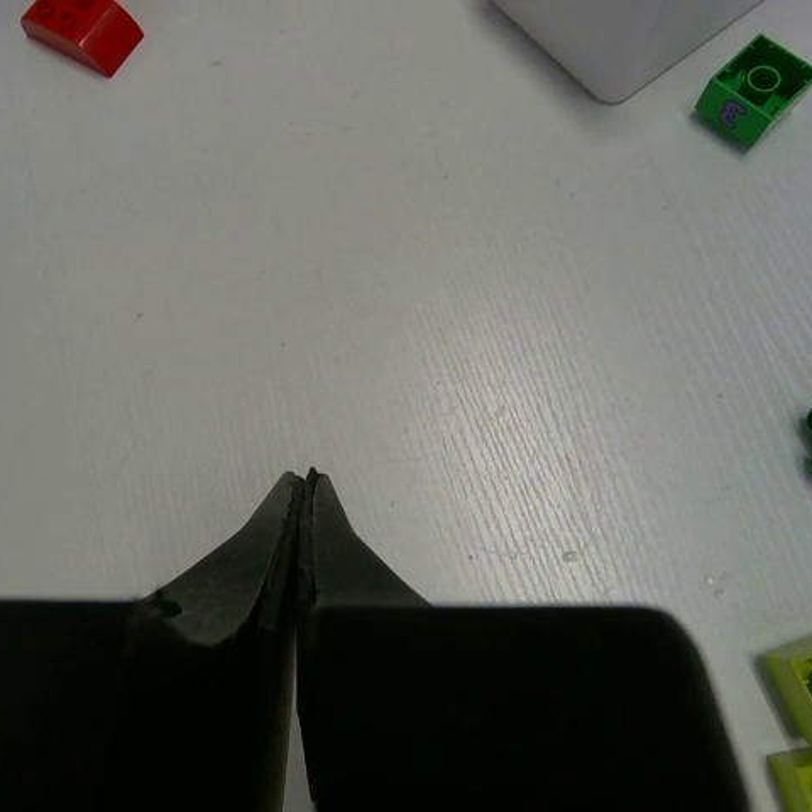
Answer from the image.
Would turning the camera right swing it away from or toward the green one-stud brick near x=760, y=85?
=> toward
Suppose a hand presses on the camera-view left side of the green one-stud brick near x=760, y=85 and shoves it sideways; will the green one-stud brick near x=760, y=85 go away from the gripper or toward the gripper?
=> away from the gripper
